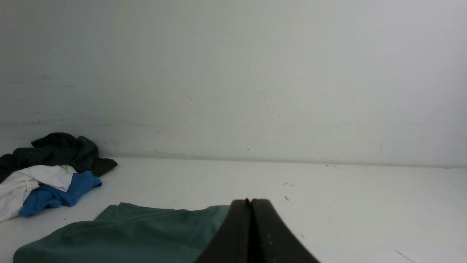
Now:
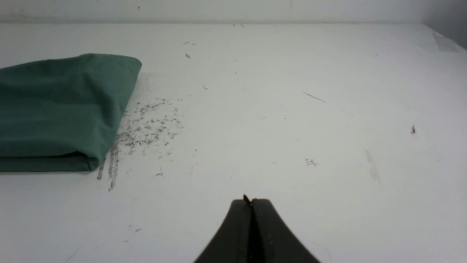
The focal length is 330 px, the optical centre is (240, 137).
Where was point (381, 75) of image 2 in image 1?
out of view
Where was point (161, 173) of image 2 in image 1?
out of view
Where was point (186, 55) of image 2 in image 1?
[286, 198]
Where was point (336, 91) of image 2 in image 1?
[427, 250]
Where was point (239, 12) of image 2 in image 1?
[332, 154]
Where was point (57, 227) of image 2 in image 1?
out of view
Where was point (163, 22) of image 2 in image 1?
[267, 160]
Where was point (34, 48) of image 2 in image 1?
[170, 184]
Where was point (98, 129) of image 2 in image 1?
out of view
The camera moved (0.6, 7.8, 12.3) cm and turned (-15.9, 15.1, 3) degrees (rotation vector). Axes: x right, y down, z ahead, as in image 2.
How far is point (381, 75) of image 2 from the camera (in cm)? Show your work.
Match in image 1: out of view, so can't triangulate
Depth by eye ≈ 55.7 cm
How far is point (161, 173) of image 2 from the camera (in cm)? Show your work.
Match in image 1: out of view, so can't triangulate
Depth by eye ≈ 35.4 cm
